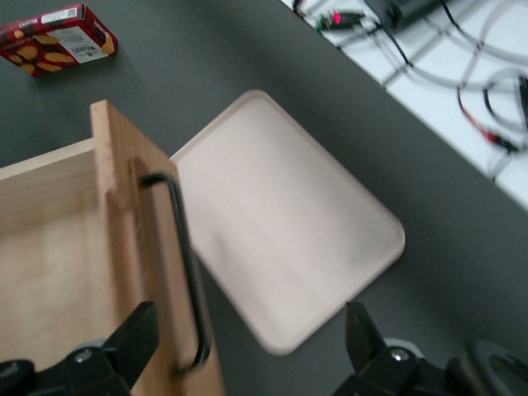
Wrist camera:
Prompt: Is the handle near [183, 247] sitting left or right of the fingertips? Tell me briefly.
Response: For the handle near [183, 247], it's left.

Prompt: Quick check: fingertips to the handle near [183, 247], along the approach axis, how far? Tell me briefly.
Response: 0.110 m more.

